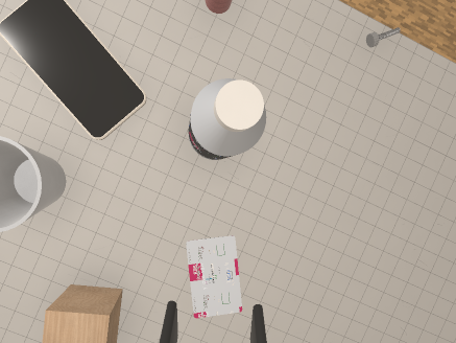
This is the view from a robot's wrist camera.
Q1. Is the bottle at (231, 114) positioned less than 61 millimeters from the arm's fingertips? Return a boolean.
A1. false

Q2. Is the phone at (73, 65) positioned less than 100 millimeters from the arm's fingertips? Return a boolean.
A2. false

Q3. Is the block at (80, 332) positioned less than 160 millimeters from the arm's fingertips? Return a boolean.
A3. false

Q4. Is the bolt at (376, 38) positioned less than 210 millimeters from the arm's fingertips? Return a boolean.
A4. false

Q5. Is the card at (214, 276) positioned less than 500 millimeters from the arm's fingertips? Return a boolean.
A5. true

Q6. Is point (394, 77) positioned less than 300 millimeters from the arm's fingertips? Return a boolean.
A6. false

